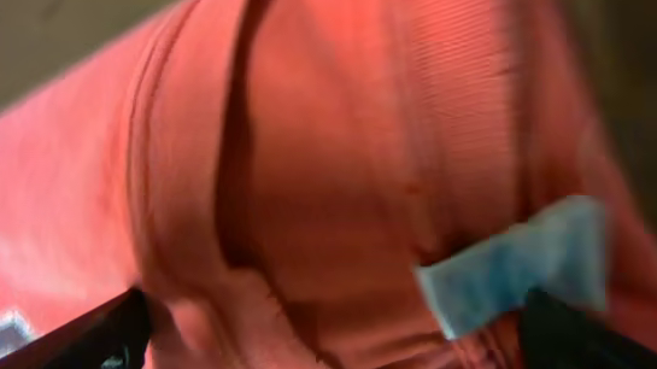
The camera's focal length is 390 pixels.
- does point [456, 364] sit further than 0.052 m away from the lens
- Yep.
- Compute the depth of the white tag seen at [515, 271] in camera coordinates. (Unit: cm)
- 9.2 cm.
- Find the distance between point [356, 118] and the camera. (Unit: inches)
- 3.9 in.
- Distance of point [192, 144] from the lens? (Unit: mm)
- 101 mm.
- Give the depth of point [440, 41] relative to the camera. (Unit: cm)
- 9.4 cm.
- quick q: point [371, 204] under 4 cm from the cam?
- Nope.
